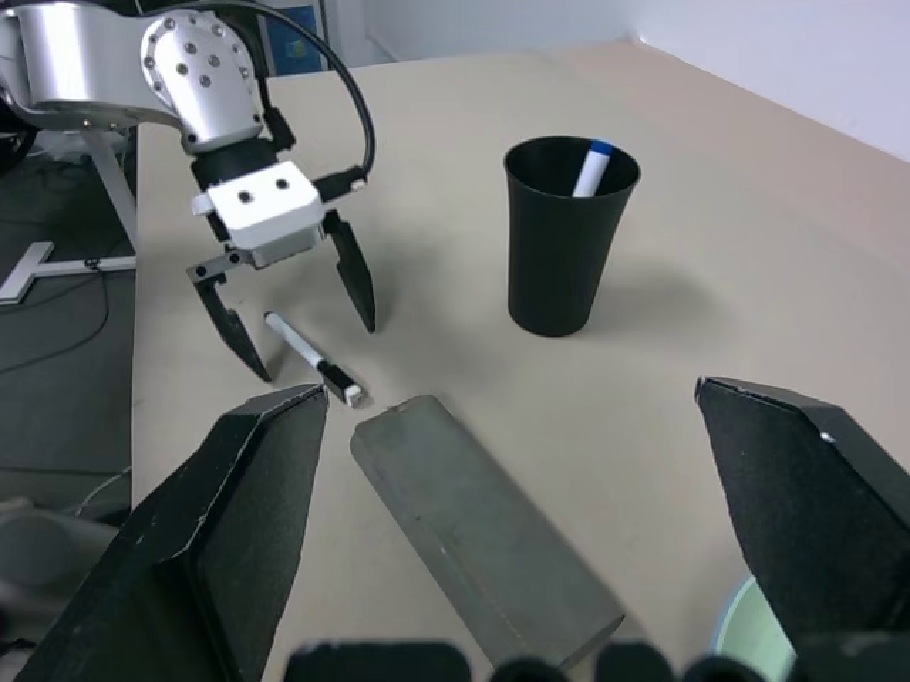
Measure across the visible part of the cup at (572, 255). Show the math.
Real size ≈ 12.4 cm
Edge pixels: (572, 138), (572, 333)
Size in pixels = 333 − 138 = 195 px
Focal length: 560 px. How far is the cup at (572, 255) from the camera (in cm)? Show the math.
Distance from the camera = focal length × real size ÷ size in pixels = 560 × 12.4 ÷ 195 = 35.6 cm
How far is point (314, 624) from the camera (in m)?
0.243
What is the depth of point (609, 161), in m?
0.335
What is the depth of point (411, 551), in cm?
26.5
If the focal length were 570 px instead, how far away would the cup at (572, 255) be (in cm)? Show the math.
Distance from the camera = focal length × real size ÷ size in pixels = 570 × 12.4 ÷ 195 = 36.2 cm
